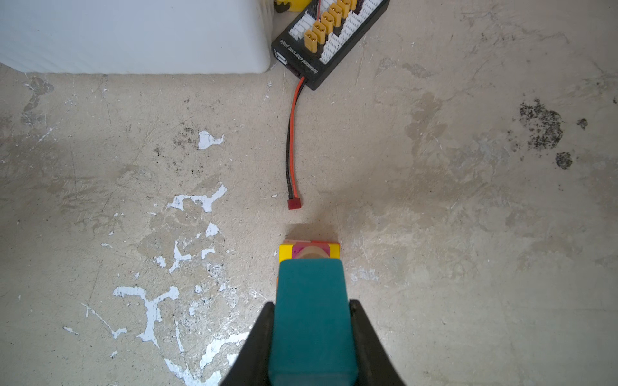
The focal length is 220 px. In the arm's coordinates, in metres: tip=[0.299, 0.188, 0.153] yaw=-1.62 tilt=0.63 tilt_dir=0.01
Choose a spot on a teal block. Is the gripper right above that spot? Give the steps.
Teal block: pixel (311, 330)
Where the gripper would land: (306, 316)
Error right in the image ~ 0.003 m
Error up in the image ~ 0.002 m
Image right, in the arm's axes = (cos(yaw), sin(yaw)) = (cos(-1.62), sin(-1.62)) = (-0.049, -0.999)
Image up, in the arm's axes = (-sin(yaw), cos(yaw)) = (0.999, -0.049)
Move = error right * image right + error up * image up = 0.003 * (-0.049, -0.999) + 0.002 * (0.999, -0.049) = (0.002, -0.003) m
Target = tip + move = (0.299, 0.188) + (0.002, -0.003) = (0.301, 0.185) m
Length of the move = sqrt(0.002**2 + (-0.003)**2) = 0.004 m
Lined up (within 0.02 m)? 0.004 < 0.02, so yes
